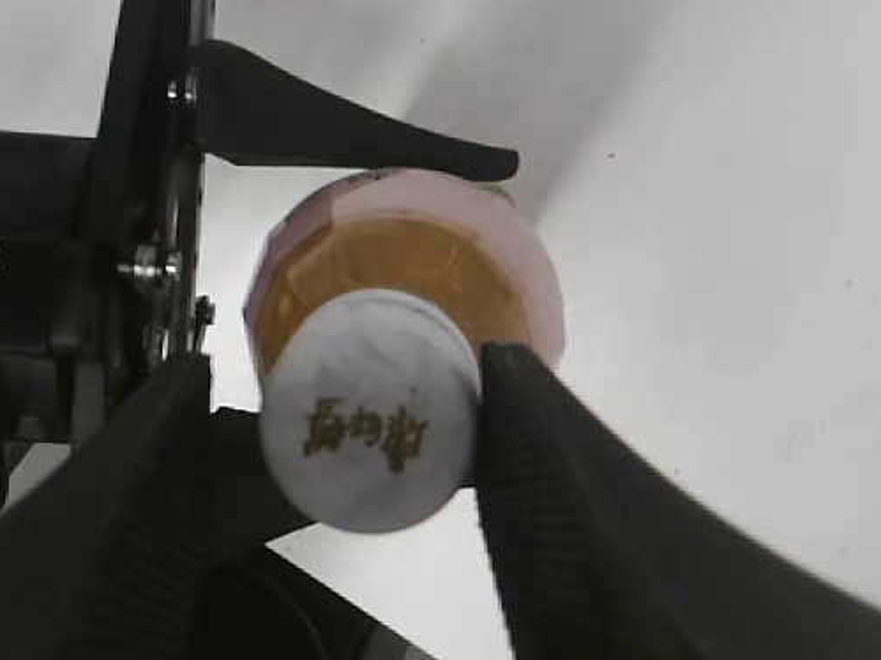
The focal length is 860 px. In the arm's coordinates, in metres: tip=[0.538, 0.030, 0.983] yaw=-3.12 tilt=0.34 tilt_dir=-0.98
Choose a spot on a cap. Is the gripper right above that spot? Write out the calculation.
Cap: pixel (369, 436)
Going straight down, the gripper lands at: (345, 414)
Error right in the picture: about 0.005 m
Error up in the picture: about 0.001 m
Picture right, in the arm's axes = (cos(yaw), sin(yaw)) = (cos(-3.12), sin(-3.12)) = (-1.000, -0.022)
Picture up, in the arm's axes = (-sin(yaw), cos(yaw)) = (0.022, -1.000)
Move = error right * picture right + error up * picture up = 0.005 * (-1.000, -0.022) + 0.001 * (0.022, -1.000) = (-0.005, -0.001) m
New position = tip + move = (0.538, 0.030) + (-0.005, -0.001) = (0.533, 0.029) m
Length of the move = sqrt((-0.005)^2 + (-0.001)^2) = 0.005 m
Lined up (within 0.02 m)? 0.005 < 0.02, so yes
